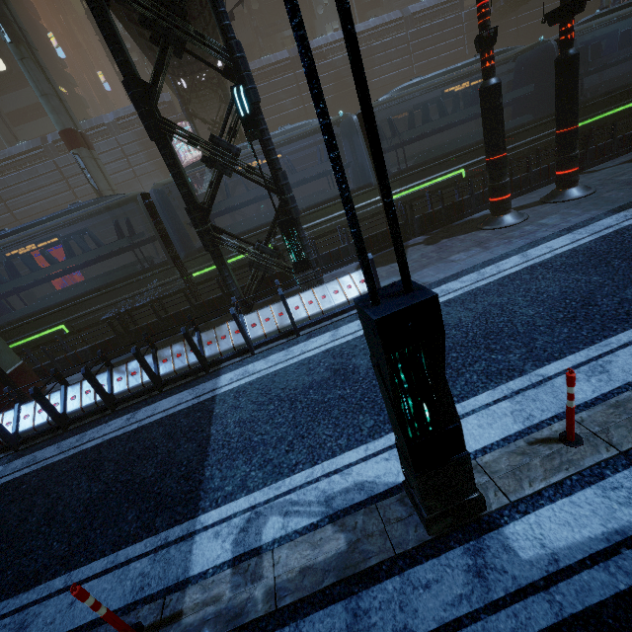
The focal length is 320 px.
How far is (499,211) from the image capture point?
9938 mm

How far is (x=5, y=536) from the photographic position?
512cm

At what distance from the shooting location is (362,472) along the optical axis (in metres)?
4.00

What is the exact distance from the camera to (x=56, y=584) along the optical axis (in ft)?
13.3

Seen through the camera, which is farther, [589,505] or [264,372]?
[264,372]

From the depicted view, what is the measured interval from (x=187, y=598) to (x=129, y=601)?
0.81 m

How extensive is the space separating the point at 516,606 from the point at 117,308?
13401mm

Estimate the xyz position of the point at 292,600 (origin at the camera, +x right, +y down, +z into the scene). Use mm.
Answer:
(-222, 2726, 3023)

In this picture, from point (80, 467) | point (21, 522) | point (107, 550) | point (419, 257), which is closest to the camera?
point (107, 550)

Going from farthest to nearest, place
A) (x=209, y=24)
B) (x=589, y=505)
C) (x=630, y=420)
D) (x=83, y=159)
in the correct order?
1. (x=83, y=159)
2. (x=209, y=24)
3. (x=630, y=420)
4. (x=589, y=505)

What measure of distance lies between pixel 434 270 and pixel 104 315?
11804mm

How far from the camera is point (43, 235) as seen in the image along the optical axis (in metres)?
31.4

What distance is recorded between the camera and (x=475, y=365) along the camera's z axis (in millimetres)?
4984

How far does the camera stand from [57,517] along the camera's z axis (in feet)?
16.7

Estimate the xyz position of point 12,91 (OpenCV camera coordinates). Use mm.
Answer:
(-35164, -26016, 36594)

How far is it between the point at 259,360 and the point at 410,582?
5.27 m

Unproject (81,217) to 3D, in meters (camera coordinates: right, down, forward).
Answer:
(-23.39, -9.80, 31.52)

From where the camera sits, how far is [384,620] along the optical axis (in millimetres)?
2697

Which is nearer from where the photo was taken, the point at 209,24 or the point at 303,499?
the point at 303,499

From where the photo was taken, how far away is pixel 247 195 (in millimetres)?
11680

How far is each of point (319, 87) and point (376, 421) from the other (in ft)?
13.6

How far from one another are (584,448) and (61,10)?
324 feet

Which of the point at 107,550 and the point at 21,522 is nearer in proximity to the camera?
the point at 107,550
